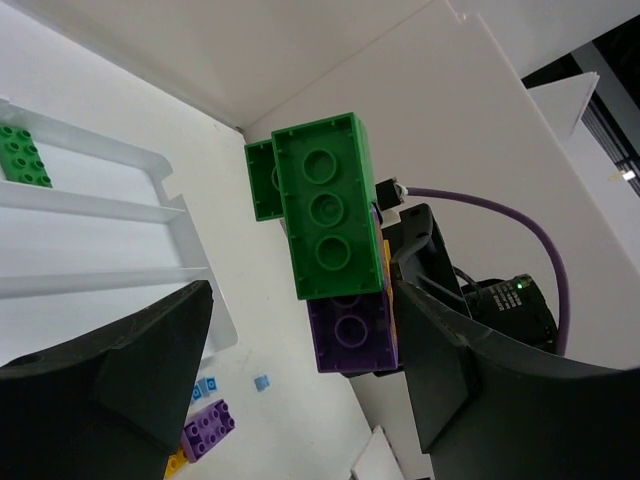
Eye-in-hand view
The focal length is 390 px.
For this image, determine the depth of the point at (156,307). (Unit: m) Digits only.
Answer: 0.112
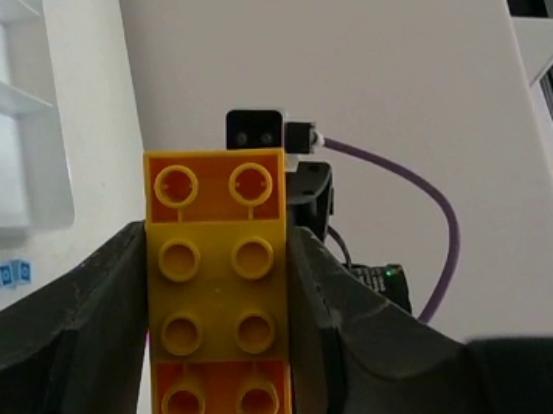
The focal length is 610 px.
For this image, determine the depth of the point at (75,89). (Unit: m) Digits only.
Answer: 0.626
